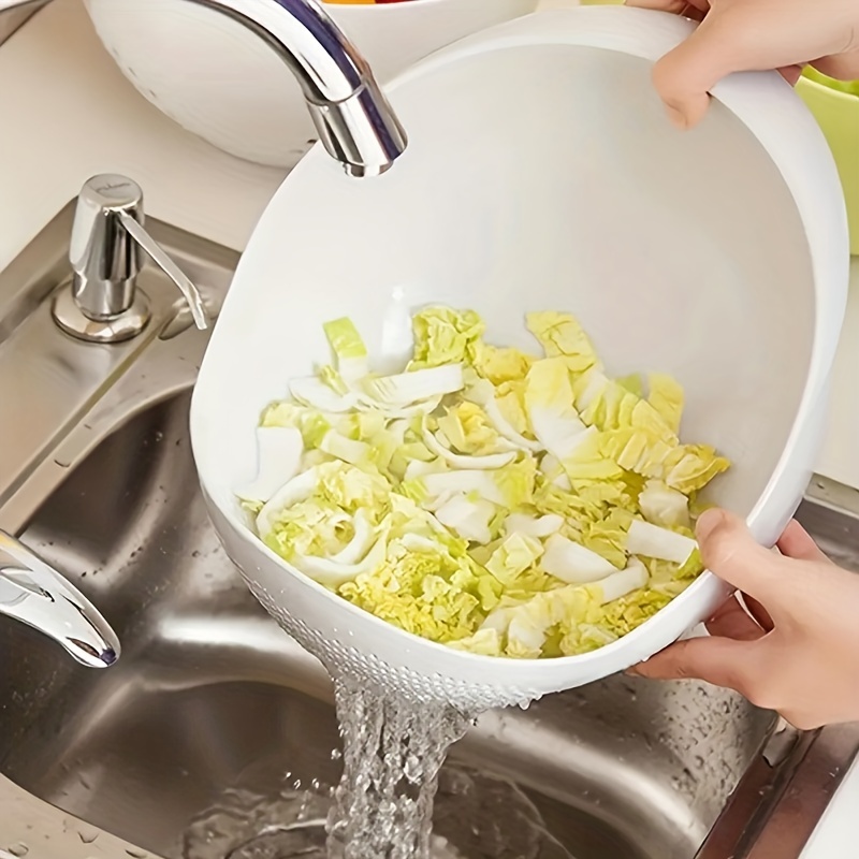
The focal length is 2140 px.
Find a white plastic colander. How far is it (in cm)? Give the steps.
Location: (551, 238)
Edges: (218, 523), (803, 110)
Size in pixels = sqrt((803 - 218)^2 + (523 - 110)^2) = 716 px
Physical size ≈ 27.0 cm
Depth = focal length * physical size / size in pixels = 2140 * 27.0 / 716 = 80.7 cm
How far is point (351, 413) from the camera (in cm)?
82.5
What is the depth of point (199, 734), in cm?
90.6
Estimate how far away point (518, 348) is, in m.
0.863
